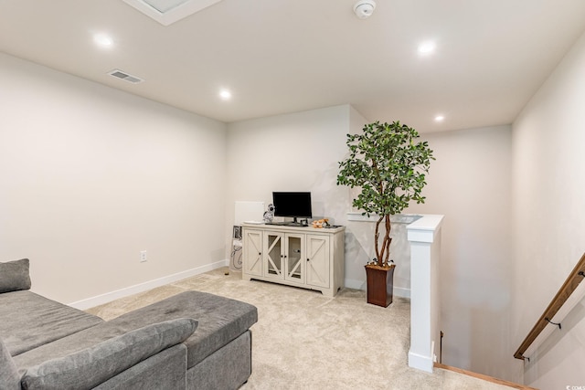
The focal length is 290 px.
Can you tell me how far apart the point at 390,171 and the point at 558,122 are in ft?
4.88

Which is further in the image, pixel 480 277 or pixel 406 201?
pixel 480 277

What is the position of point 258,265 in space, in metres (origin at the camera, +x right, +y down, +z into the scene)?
(-0.48, 0.99, 4.04)

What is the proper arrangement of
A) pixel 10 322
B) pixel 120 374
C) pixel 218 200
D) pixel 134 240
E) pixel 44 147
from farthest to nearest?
pixel 218 200 → pixel 134 240 → pixel 44 147 → pixel 10 322 → pixel 120 374

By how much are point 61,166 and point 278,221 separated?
2.71 metres

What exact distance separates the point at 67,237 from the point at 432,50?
3.94 metres

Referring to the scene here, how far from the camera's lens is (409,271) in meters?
3.56

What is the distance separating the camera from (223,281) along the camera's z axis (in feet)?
13.3

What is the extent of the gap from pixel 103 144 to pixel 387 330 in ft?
11.8

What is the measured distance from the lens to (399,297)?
355cm

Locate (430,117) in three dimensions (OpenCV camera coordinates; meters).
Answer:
(2.11, -1.19, 4.42)

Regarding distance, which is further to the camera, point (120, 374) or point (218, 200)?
point (218, 200)

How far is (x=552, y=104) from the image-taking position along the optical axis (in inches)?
109

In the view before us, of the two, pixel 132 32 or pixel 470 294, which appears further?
pixel 470 294

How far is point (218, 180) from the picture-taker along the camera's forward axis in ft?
15.9

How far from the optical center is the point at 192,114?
438 centimetres

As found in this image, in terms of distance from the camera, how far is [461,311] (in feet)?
16.2

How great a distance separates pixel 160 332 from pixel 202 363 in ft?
1.34

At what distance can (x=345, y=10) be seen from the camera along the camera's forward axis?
1.94m

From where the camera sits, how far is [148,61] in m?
2.71

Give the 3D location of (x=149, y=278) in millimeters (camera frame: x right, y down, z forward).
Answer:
(-1868, 1086, 3764)

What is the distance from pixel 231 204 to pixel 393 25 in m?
3.64

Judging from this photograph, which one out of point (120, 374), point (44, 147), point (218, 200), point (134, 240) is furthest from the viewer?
point (218, 200)
